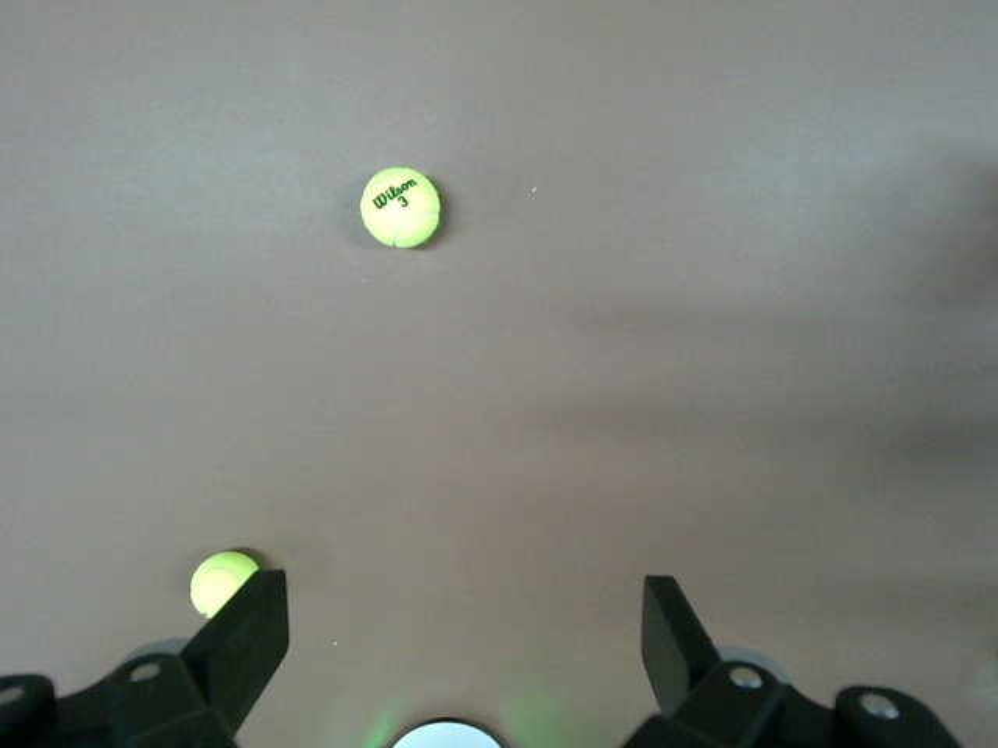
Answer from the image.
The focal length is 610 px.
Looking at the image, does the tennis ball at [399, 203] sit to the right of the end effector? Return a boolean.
False

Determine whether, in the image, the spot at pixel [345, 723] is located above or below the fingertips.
Below.

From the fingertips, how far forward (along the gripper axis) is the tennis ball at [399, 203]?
35.9 centimetres.

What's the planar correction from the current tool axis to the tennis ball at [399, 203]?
Left 7.8 centimetres, up 18.0 centimetres.

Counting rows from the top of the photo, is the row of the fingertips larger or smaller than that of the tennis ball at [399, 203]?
Larger.

